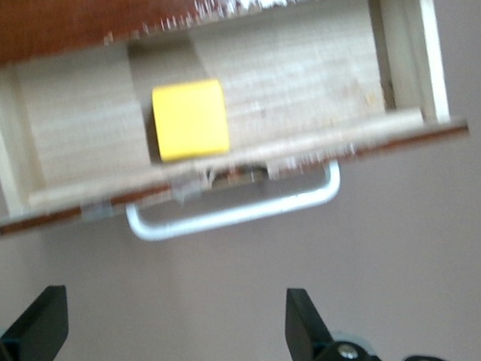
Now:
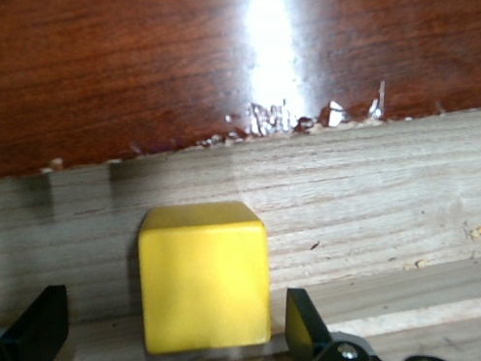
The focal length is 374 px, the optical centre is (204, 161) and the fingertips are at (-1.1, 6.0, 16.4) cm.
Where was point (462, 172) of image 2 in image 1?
[355, 58]
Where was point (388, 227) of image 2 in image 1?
[310, 99]
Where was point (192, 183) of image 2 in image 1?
[182, 78]
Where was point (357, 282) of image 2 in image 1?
[291, 132]
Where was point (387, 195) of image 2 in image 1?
[307, 77]
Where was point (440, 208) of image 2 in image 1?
[343, 83]
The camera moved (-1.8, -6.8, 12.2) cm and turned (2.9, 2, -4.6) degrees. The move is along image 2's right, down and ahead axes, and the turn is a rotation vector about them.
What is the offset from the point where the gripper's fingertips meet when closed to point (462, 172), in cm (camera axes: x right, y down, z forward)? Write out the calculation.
In image 1: (355, 58)
Lens distortion: small
Without the rotation = (355, 58) rotated by (-2.9, -2, 4.6) degrees = (345, 91)
Shift in x = 345 - 462 = -117 px
Pixels from centre = 345 - 204 = 141 px
Depth = (focal length * move right - pixels from centre * move ahead) / shift = (374 * (-1.8) - 141 * 12.2) / (-117) = (-673.2 - 1720.2) / (-117) = -2393.4 / (-117) = 20.5 cm
Right of the camera = (x - centre x) * depth / focal length = (462 - 204) * 20.5 / 374 = 14.1 cm
Down from the camera = (y - centre y) * depth / focal length = (172 - 161) * 20.5 / 374 = 0.6 cm
Offset = (right, down, depth) - fingertips = (14.1, 0.6, 20.5) - (-1.1, 6.0, 16.4) = (15.2, -5.4, 4.1) cm
If I closed now, would that point be between the fingertips? no
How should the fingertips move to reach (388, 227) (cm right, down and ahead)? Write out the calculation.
In image 1: (310, 99)
Lens distortion: small
Without the rotation = (310, 99) rotated by (-2.9, -2, 4.6) degrees = (299, 127)
Shift in y = 127 - 227 = -100 px
Pixels from centre = 127 - 161 = -34 px
Depth = (focal length * move down - pixels from centre * move ahead) / shift = (374 * (-6.8) - (-34) * 12.2) / (-100) = (-2543.2 - (-414.8)) / (-100) = -2128.4 / (-100) = 21.3 cm
Right of the camera = (x - centre x) * depth / focal length = (388 - 204) * 21.3 / 374 = 10.5 cm
Down from the camera = (y - centre y) * depth / focal length = (227 - 161) * 21.3 / 374 = 3.8 cm
Offset = (right, down, depth) - fingertips = (10.5, 3.8, 21.3) - (-1.1, 6.0, 16.4) = (11.6, -2.2, 4.9) cm
If I closed now, would that point be between the fingertips? no
